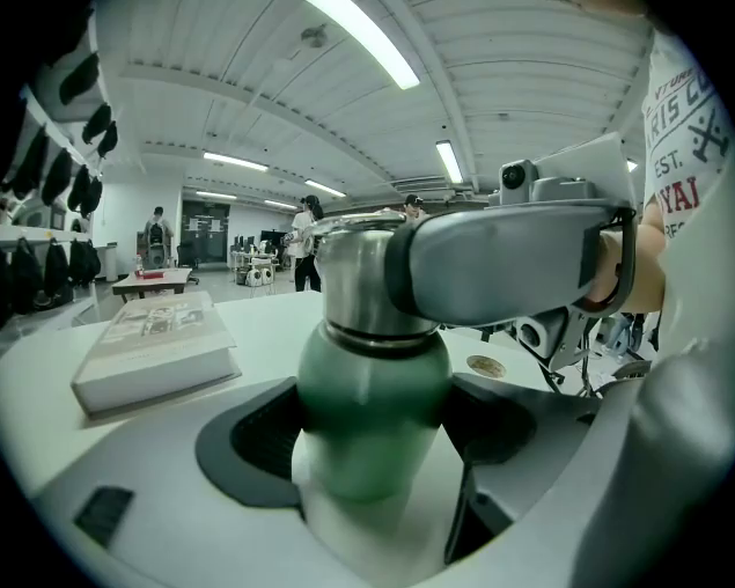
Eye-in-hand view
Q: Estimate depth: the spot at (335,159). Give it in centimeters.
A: approx. 299.5 cm
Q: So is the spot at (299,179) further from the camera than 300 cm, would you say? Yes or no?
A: yes
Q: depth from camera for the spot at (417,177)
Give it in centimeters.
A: approx. 342.2 cm
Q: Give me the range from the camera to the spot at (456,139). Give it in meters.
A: approx. 1.918 m
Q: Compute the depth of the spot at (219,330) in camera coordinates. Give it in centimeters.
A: approx. 16.4 cm
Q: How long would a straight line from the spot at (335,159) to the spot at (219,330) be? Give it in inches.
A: approx. 157.5 in
